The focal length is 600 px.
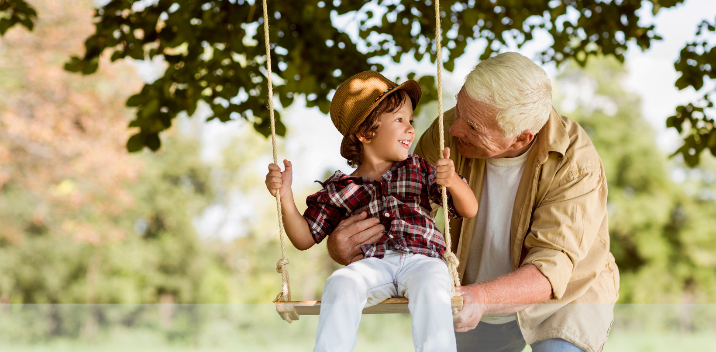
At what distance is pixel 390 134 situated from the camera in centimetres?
201

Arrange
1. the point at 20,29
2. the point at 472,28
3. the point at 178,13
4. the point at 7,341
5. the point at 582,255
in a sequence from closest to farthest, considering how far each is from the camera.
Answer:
the point at 582,255 < the point at 178,13 < the point at 472,28 < the point at 20,29 < the point at 7,341

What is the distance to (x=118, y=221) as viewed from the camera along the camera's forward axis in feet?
41.3

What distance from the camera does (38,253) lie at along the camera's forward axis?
11.6 m

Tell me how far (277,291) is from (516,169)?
12312 millimetres

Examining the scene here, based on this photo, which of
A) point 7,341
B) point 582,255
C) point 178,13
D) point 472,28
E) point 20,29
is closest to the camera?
point 582,255

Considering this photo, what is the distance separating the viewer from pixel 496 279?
6.24 feet

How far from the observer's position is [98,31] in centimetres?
349

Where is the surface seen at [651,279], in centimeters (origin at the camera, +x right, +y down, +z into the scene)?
(735, 258, 1502)

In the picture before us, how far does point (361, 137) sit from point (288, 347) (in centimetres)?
664

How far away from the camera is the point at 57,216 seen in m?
11.0

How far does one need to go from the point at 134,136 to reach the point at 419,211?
217 centimetres

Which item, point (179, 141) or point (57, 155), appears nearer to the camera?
point (57, 155)

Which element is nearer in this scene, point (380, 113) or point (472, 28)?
point (380, 113)

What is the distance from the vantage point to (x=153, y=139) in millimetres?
3500

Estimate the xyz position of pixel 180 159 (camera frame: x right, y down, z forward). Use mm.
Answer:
(-4156, -378, 14031)

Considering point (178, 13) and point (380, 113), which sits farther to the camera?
point (178, 13)

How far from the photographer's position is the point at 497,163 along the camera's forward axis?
2.27 m

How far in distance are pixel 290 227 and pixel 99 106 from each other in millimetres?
9752

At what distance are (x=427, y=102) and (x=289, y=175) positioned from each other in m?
1.97

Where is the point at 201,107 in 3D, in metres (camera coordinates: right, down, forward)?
(-3.94, -1.72, 15.09)

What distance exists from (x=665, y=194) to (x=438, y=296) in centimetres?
1586

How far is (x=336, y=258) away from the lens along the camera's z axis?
2.13 meters
